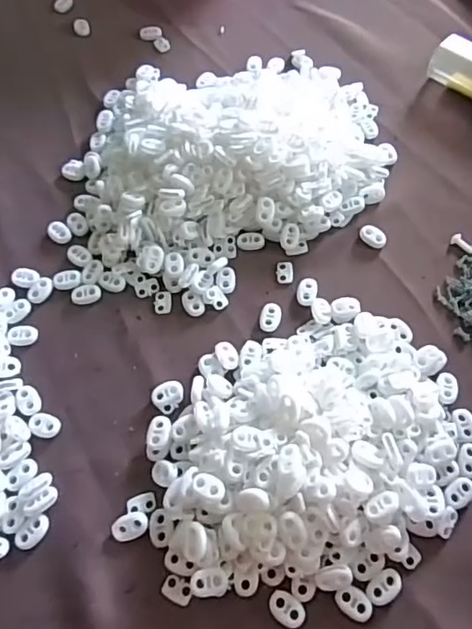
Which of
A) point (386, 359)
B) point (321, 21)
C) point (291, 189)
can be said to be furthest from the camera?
point (321, 21)

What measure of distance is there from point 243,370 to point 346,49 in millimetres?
362

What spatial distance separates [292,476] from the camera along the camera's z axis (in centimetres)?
34.3

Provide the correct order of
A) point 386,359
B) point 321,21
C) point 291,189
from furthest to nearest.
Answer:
point 321,21 → point 291,189 → point 386,359

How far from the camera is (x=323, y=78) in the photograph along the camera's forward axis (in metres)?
0.513

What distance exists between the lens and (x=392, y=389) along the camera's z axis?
381 millimetres

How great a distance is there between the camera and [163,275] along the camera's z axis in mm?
449

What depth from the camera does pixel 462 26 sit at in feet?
1.771

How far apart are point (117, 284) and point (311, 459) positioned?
0.680ft

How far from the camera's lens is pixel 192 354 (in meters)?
0.424

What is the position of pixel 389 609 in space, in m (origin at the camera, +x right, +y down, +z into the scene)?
(0.093, 0.176, 0.346)

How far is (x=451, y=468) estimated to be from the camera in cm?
37.1

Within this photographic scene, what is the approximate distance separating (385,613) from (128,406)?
0.212 metres

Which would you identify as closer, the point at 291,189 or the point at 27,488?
the point at 27,488

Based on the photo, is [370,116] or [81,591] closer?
[81,591]

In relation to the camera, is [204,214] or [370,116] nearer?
[204,214]

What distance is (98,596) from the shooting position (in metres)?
0.365

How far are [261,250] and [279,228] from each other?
2.4 centimetres

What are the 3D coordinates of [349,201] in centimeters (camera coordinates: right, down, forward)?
(9.6, -9.5, 45.6)

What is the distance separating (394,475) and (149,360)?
0.627 ft

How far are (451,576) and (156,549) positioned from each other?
18.4cm

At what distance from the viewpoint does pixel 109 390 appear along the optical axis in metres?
0.420

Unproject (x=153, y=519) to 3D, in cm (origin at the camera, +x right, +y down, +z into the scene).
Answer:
(-5.2, 13.1, 37.8)
